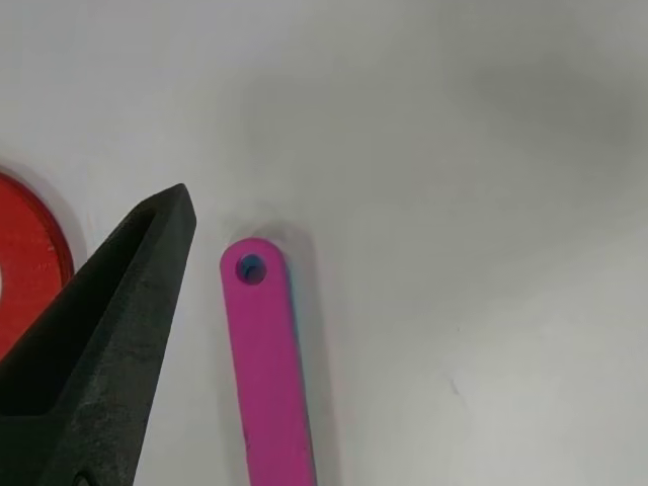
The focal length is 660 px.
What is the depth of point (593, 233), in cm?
20.4
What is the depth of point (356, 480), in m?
0.221
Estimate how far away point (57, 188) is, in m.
0.209
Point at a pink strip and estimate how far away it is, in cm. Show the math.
Location: (255, 274)
Edge pixels: (241, 418), (306, 409)
Apparent size = sqrt((306 - 241)^2 + (418 - 409)^2) = 66 px
Actual size: about 2.1 cm
Depth = focal length * actual size / apparent size = 660 * 2.1 / 66 = 21.0 cm
